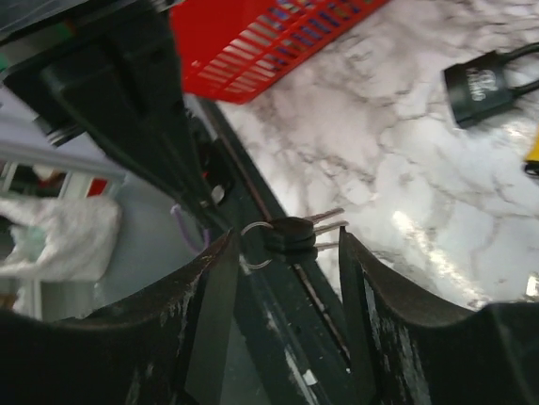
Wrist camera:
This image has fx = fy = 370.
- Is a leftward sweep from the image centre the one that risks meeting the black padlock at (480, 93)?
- no
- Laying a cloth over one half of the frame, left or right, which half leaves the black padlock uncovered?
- left
